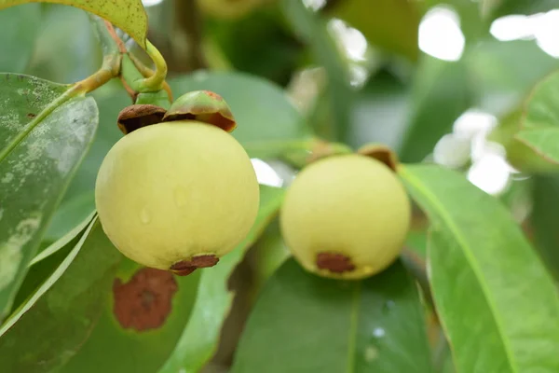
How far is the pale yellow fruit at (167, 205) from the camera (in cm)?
52.3
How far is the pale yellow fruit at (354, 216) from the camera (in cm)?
62.9
